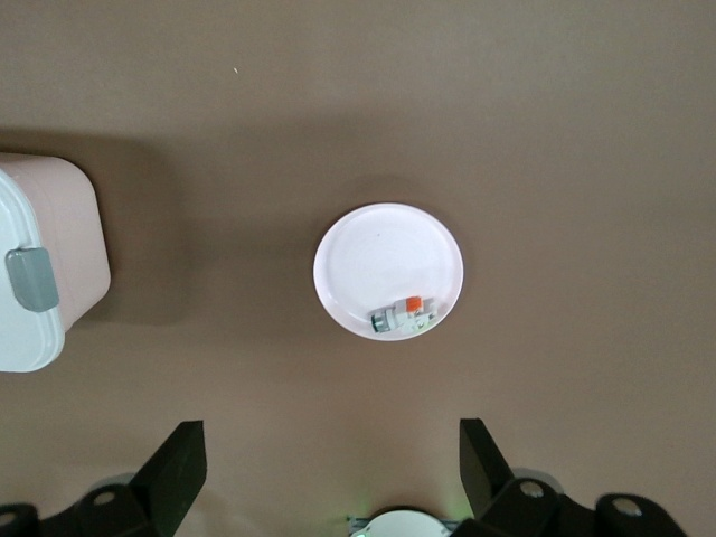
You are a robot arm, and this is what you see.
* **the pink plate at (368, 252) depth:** 542 mm
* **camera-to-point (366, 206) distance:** 525 mm
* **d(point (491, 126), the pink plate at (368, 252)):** 202 mm
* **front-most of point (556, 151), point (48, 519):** point (48, 519)
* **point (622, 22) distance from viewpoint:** 430 mm
